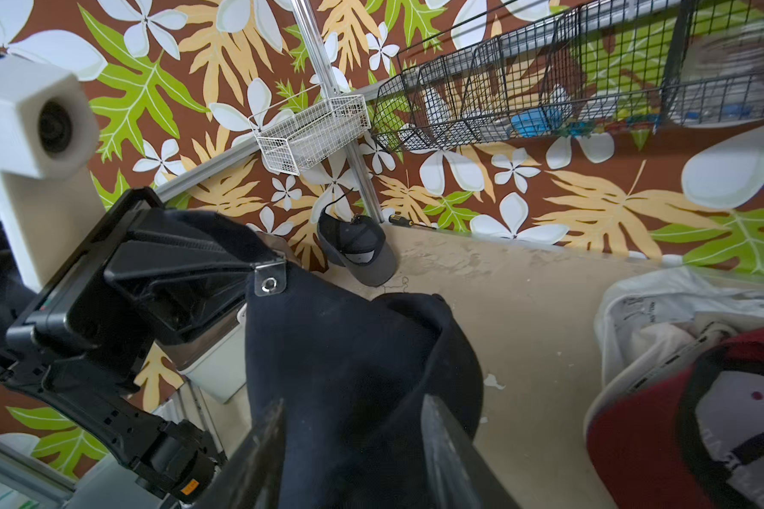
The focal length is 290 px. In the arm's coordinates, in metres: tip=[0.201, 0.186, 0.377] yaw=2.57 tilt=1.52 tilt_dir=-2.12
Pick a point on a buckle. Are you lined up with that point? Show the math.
Buckle: pixel (269, 279)
Spot straight below the gripper: below the image
Gap right in the image ≈ -0.037 m
Gap up in the image ≈ 0.061 m
Image right, in the arm's axes = (cos(yaw), sin(yaw)) = (cos(2.57), sin(2.57)) = (-0.841, 0.541)
Image up, in the arm's axes = (-sin(yaw), cos(yaw)) = (-0.541, -0.841)
Move = gap right * image right + gap up * image up = -0.037 * (-0.841, 0.541) + 0.061 * (-0.541, -0.841) = (-0.002, -0.071) m
Goal = tip + move = (0.201, 0.186) + (-0.002, -0.071) = (0.199, 0.115) m
Length of the move = sqrt((-0.002)^2 + (-0.071)^2) = 0.071 m
Lined up (within 0.02 m)? 0.071 >= 0.02, so no
